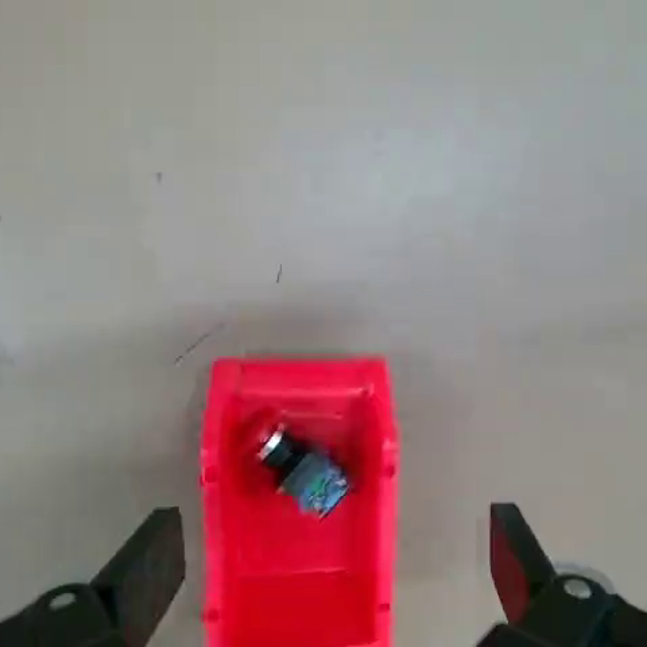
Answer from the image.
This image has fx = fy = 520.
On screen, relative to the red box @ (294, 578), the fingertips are higher.
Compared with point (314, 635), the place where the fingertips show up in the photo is higher.
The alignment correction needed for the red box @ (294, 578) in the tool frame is 46 millimetres left and 149 millimetres down.
